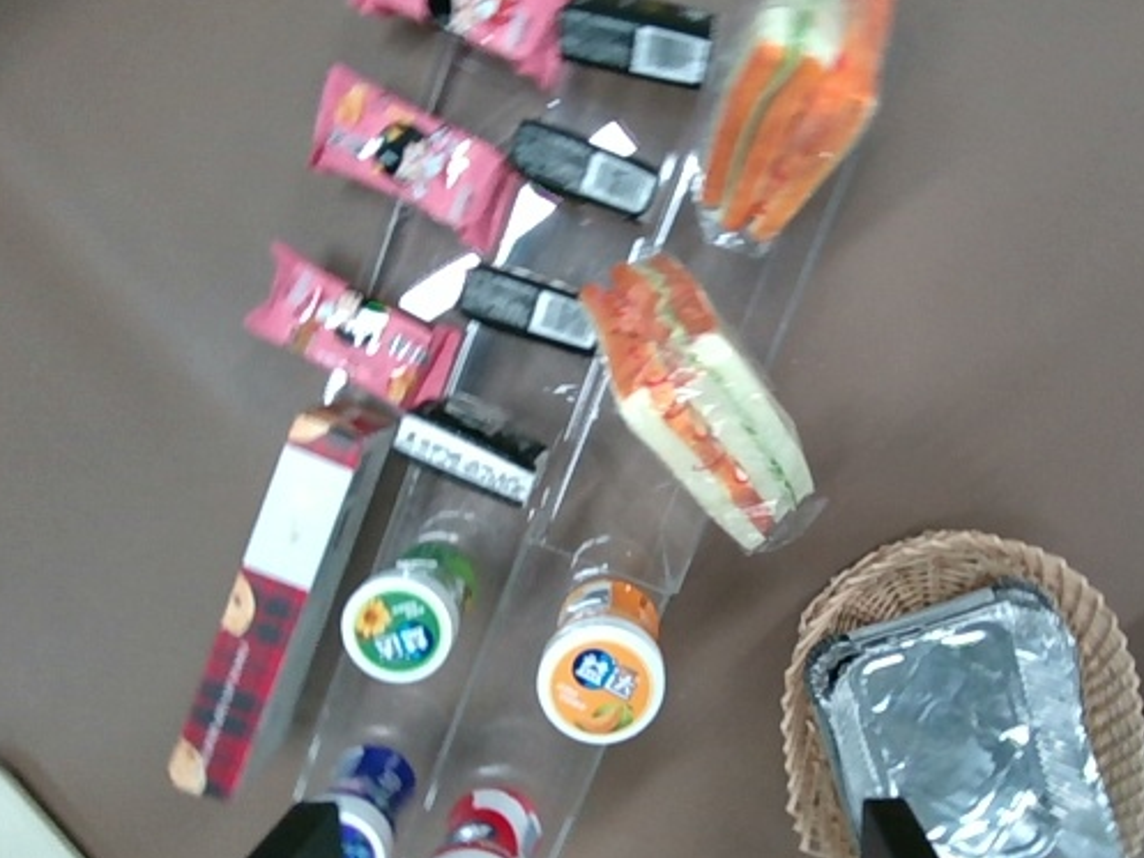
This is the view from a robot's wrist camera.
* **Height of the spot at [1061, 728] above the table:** 78mm
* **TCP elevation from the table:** 449mm
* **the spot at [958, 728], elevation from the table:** 63mm
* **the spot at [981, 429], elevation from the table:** 0mm
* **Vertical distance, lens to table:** 592mm
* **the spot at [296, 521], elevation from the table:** 114mm
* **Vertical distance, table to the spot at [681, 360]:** 255mm
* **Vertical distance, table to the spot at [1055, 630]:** 84mm
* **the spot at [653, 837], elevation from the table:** 0mm
